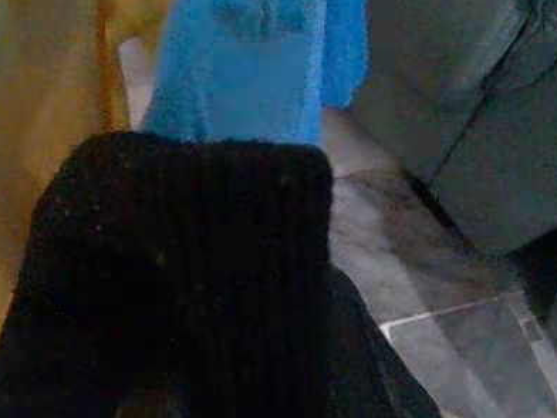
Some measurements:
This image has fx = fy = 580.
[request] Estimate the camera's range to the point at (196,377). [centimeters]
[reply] 5.9 cm
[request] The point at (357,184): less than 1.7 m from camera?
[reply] Yes
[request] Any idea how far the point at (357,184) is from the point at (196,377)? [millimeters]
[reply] 978 mm
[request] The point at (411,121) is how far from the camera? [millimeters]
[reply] 1013 mm
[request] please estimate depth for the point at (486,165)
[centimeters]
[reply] 94.2 cm
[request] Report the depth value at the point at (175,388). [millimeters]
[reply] 60 mm
